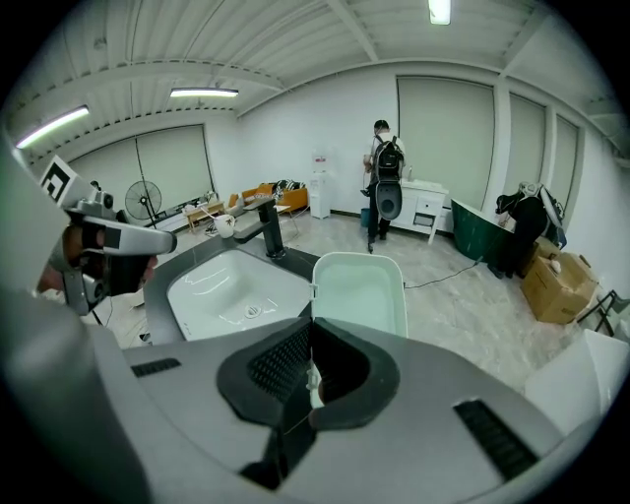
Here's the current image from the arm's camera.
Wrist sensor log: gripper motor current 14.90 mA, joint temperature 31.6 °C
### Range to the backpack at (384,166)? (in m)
I'd estimate 1.41m.

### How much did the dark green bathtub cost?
Can't tell from the photo

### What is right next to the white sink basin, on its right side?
A pale green, rectangular tub is next to the sink basin.

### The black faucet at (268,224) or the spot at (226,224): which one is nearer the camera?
It's the black faucet.

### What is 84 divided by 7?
12

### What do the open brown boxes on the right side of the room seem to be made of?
Cardboard

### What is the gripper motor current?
14.90 mA

